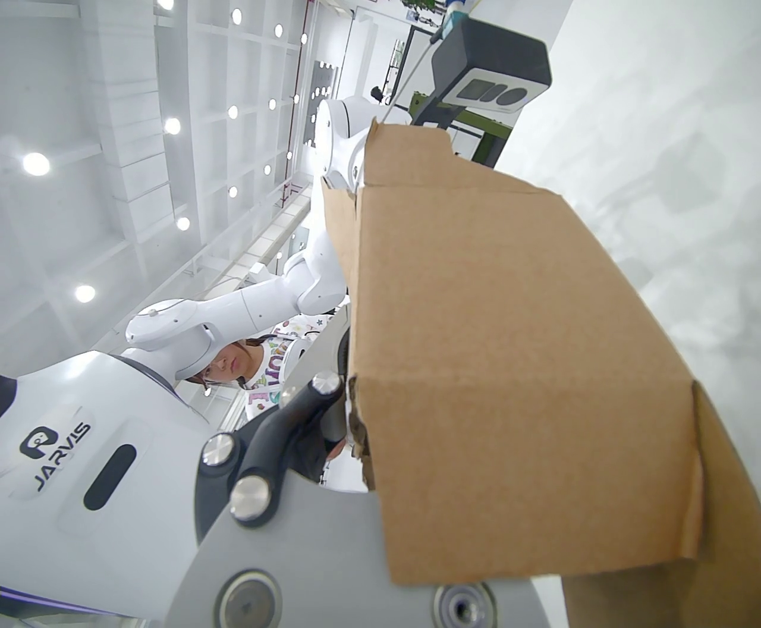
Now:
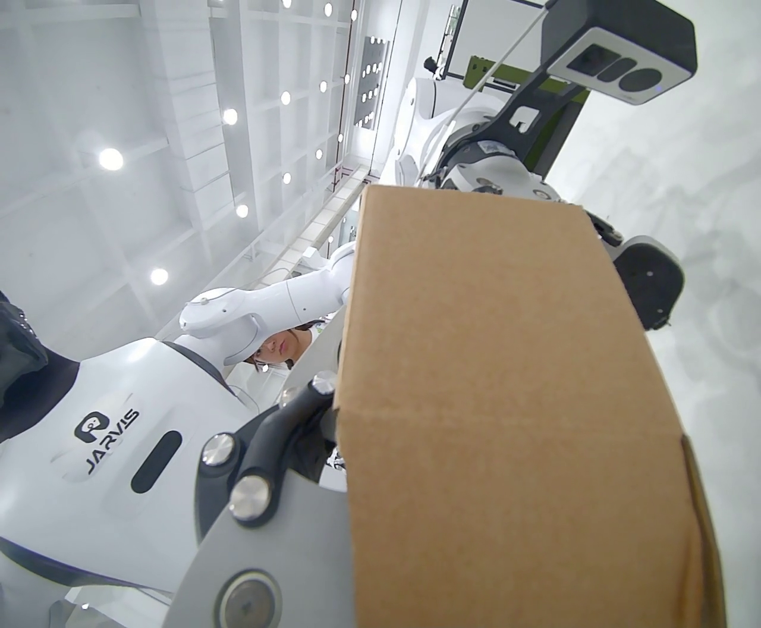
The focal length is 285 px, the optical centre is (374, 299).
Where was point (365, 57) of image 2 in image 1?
[315, 80]
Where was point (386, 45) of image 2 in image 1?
[334, 71]
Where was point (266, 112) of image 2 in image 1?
[211, 124]
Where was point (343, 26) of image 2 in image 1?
[293, 48]
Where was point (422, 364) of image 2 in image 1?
moved
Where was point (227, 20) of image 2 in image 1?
[173, 30]
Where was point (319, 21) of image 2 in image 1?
[269, 40]
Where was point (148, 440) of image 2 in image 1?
[101, 454]
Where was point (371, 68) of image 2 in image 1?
[320, 90]
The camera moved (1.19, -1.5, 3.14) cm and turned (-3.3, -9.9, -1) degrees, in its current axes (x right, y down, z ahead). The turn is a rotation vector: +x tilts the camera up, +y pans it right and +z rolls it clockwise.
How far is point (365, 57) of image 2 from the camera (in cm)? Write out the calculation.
Same point in image 1: (315, 80)
Lens distortion: too large to triangulate
Depth ≈ 586.8 cm
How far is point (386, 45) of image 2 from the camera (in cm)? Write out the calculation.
Same point in image 1: (334, 71)
Lens distortion: too large to triangulate
Depth ≈ 561.4 cm
